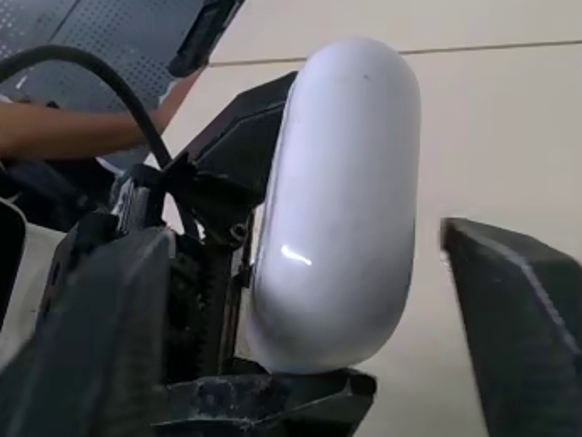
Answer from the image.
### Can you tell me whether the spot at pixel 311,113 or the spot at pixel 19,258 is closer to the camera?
The spot at pixel 311,113.

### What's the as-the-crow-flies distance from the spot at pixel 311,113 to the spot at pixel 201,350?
Around 88 mm.

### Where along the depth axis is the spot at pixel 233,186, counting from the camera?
Around 172 mm.

